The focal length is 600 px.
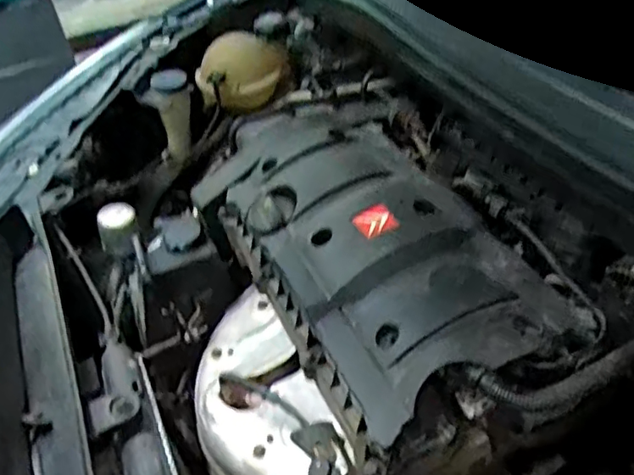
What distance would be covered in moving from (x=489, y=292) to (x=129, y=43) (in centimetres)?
71.7

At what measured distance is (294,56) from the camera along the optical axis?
3.273 ft

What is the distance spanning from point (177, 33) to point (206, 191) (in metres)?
0.399

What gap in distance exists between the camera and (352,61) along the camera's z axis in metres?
0.920

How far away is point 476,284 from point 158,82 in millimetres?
603

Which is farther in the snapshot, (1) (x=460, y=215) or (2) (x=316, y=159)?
(2) (x=316, y=159)

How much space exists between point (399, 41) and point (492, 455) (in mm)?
417

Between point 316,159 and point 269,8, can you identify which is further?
point 269,8

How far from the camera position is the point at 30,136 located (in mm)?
928

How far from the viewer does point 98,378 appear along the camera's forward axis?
2.156 feet

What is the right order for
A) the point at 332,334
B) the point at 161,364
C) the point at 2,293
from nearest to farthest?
the point at 332,334 → the point at 2,293 → the point at 161,364

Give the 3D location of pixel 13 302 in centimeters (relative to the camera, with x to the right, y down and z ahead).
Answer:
(-33.7, 7.2, 66.7)

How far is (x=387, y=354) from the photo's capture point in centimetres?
50.7

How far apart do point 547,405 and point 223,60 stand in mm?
776

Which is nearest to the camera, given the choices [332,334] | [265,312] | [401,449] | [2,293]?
[401,449]

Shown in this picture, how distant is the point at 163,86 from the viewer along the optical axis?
2.963ft

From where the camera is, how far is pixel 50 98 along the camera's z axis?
0.961 metres

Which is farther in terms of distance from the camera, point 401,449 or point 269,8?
point 269,8

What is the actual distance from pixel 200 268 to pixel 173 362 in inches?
6.71

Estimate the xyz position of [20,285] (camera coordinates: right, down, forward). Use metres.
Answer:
(-0.347, 0.056, 0.703)

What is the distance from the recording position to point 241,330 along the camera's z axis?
0.739 meters

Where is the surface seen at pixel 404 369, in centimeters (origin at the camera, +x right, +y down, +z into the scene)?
(7.2, 10.8, 49.2)

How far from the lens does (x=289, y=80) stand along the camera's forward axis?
1020 mm
